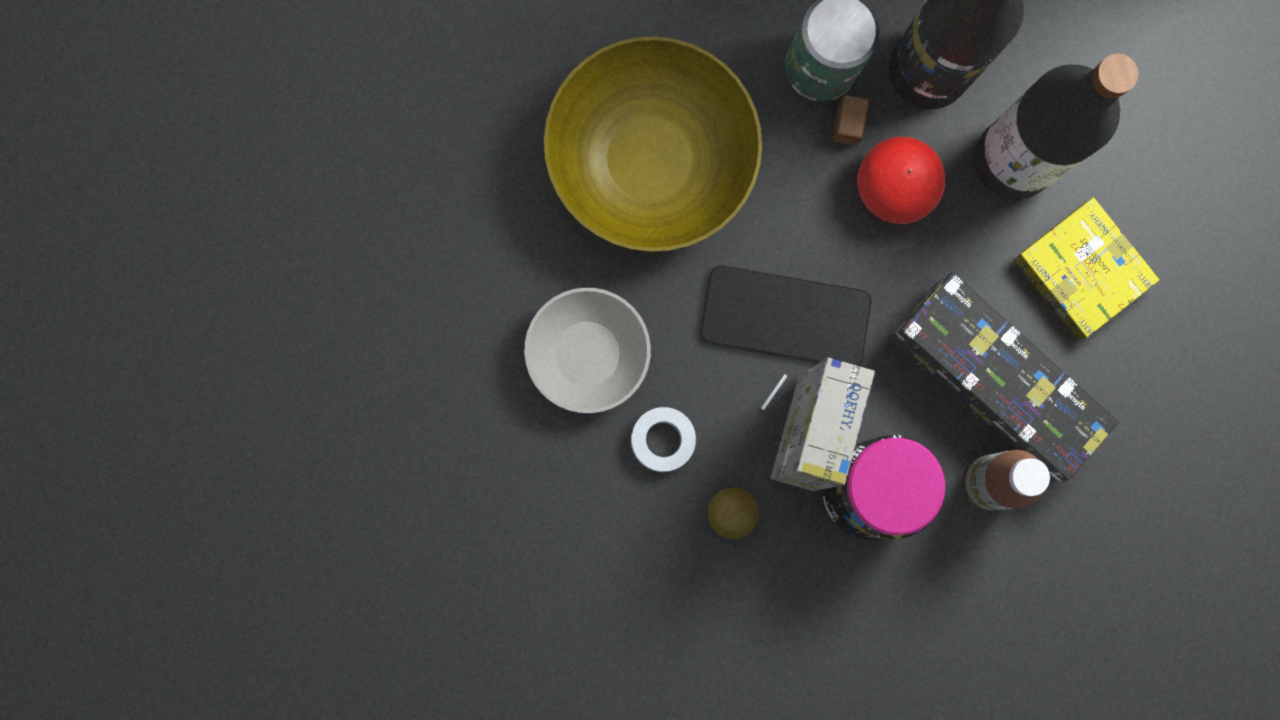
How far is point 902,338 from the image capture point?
5.173 feet

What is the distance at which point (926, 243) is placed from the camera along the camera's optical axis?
163.2 cm

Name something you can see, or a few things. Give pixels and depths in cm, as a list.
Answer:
- ball (733,513): 155.4 cm
- bottle (1053,127): 143.7 cm

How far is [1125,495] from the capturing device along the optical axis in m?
1.617

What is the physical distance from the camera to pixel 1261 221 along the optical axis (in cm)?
164.9

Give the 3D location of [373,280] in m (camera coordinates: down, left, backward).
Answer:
(-0.071, 0.237, -1.604)

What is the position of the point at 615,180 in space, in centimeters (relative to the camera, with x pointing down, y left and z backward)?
(-16.2, 2.2, -162.0)

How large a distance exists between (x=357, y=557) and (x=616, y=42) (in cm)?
50.4

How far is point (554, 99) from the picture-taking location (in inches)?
61.48

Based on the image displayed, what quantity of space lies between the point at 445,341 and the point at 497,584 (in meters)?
0.220

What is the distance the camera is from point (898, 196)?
5.142ft

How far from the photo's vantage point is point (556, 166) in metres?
1.580

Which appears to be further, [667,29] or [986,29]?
[667,29]

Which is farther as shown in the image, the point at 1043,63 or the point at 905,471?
the point at 1043,63

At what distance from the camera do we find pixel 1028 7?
5.442 ft

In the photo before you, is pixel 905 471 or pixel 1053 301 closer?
pixel 905 471

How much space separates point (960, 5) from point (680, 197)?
0.320 m

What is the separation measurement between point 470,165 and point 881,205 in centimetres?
36.9
